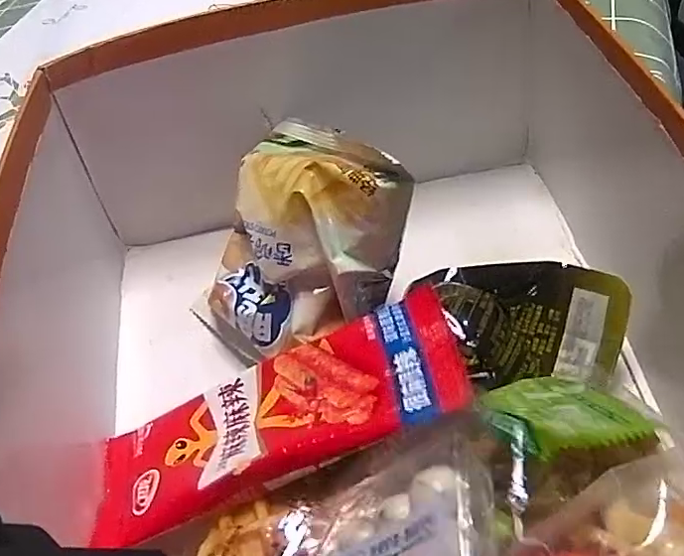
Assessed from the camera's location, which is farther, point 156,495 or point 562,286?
point 562,286

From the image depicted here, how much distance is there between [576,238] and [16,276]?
231mm

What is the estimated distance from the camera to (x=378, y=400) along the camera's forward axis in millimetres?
226

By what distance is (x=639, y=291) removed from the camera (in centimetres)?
25.8

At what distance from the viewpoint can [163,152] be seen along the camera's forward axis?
0.33m

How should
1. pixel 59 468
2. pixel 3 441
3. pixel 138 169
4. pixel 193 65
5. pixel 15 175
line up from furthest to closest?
pixel 138 169
pixel 193 65
pixel 15 175
pixel 59 468
pixel 3 441

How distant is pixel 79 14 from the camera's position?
2.067 feet

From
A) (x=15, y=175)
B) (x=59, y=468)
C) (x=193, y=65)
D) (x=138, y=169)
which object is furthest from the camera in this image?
(x=138, y=169)

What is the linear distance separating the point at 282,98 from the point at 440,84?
7.0 cm

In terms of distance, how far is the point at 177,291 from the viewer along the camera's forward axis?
0.34 m

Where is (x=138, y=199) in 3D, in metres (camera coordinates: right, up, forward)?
(-0.097, 0.040, 0.346)

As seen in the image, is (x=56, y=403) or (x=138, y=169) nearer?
(x=56, y=403)

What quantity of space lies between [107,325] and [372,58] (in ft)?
0.53

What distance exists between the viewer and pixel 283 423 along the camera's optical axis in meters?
0.23

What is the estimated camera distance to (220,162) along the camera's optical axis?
340mm

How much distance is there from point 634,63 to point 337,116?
0.15m

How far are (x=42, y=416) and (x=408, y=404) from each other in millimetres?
118

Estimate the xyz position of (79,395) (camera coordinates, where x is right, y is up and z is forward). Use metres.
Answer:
(-0.099, -0.041, 0.265)

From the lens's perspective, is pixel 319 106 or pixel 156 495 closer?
pixel 156 495

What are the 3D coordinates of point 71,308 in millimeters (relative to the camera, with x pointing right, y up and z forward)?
(-106, -9, 280)

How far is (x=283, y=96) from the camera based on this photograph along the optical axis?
1.054 ft

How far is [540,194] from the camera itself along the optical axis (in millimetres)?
350

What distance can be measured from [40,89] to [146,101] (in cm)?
4.8
